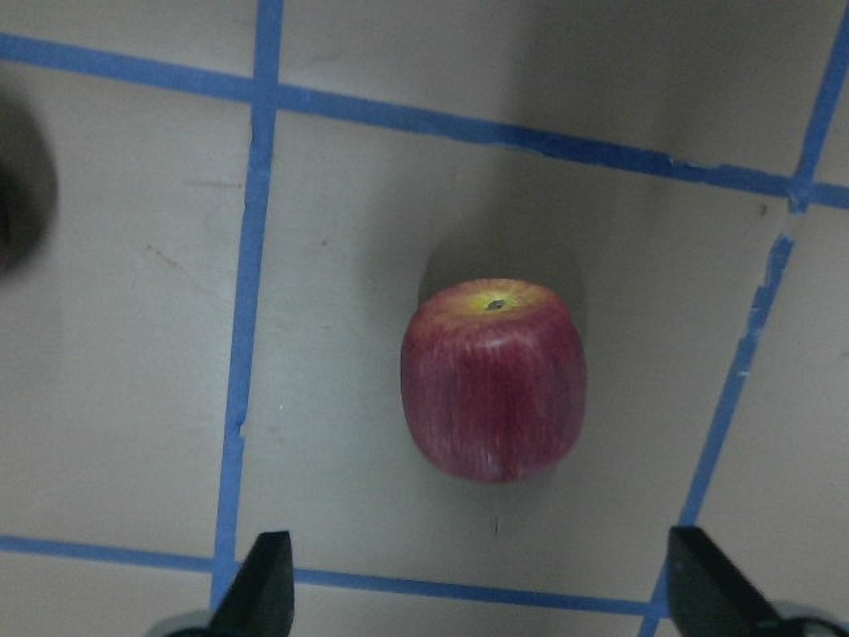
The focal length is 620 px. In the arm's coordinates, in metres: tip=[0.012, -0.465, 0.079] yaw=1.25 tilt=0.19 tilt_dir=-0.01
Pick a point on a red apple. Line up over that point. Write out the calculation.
Red apple: pixel (494, 370)
Where the gripper would land: (451, 422)
Offset right in the picture ~ 0.015 m
Offset up in the picture ~ 0.021 m
Picture right, in the arm's axes = (cos(yaw), sin(yaw)) = (cos(1.25), sin(1.25)) = (0.315, 0.949)
Picture up, in the arm's axes = (-sin(yaw), cos(yaw)) = (-0.949, 0.315)
Move = offset right * picture right + offset up * picture up = 0.015 * (0.315, 0.949) + 0.021 * (-0.949, 0.315) = (-0.015, 0.021) m
Goal = tip + move = (0.012, -0.465) + (-0.015, 0.021) = (-0.003, -0.444) m
Distance to move = sqrt((-0.015)**2 + 0.021**2) = 0.026 m
Lined up already (within 0.02 m)? 0.026 >= 0.02, so no
